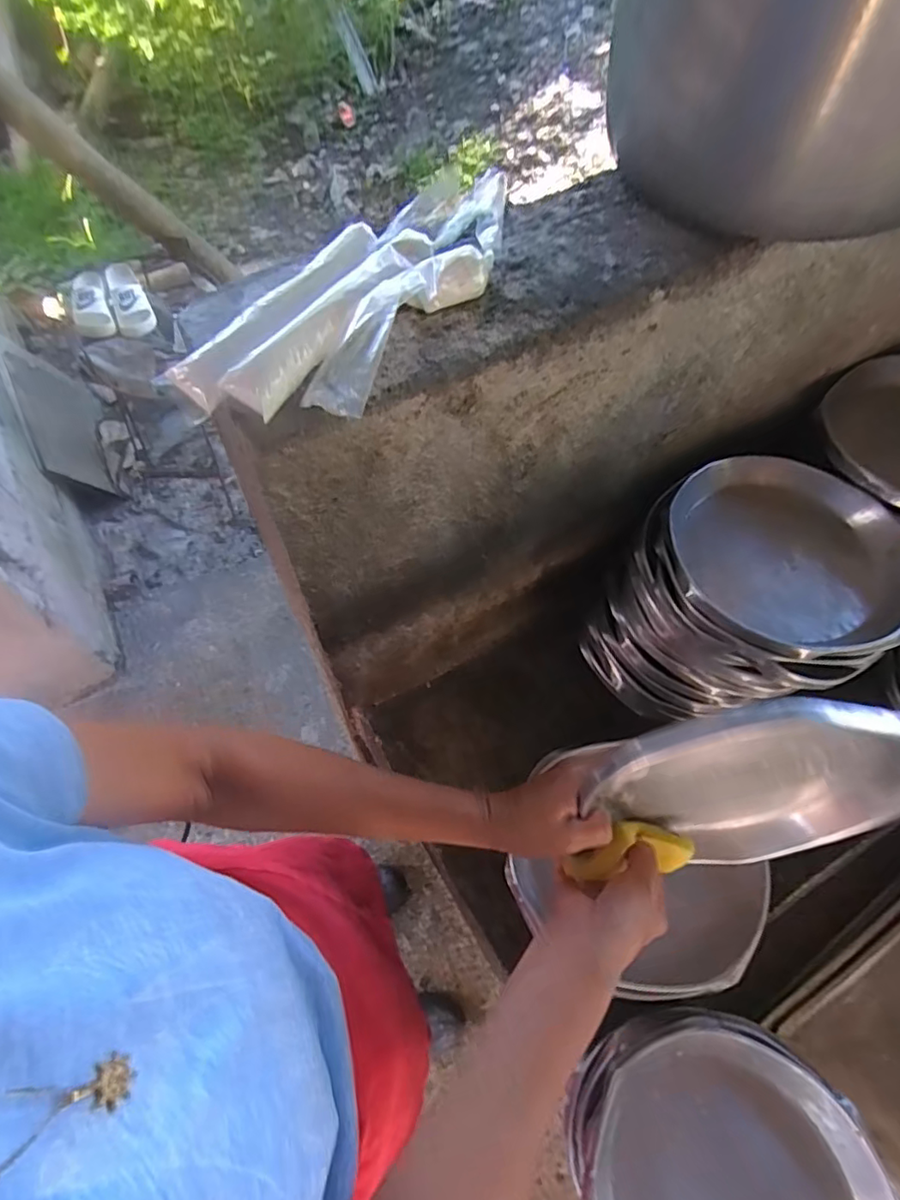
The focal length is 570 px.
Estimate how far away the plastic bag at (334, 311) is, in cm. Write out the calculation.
Opposite edges: (205, 416), (506, 176)
Real span ≈ 19.8 cm
Span in the image = √((506 − 205)² + (416 − 176)²) = 385 px
Depth = focal length × real span ÷ span in the image = 570 × 19.8 ÷ 385 = 29.3 cm
